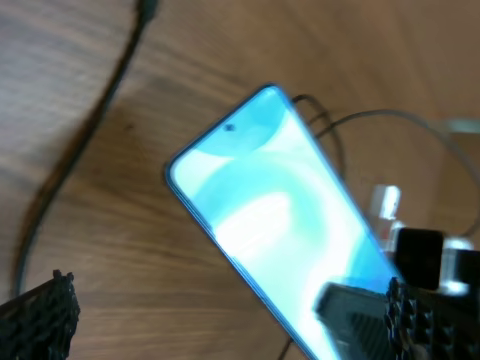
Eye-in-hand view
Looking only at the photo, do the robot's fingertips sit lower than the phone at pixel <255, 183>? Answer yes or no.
Yes.
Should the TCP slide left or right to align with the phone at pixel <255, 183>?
Right.
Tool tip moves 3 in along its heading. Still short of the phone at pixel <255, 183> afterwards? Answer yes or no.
No.
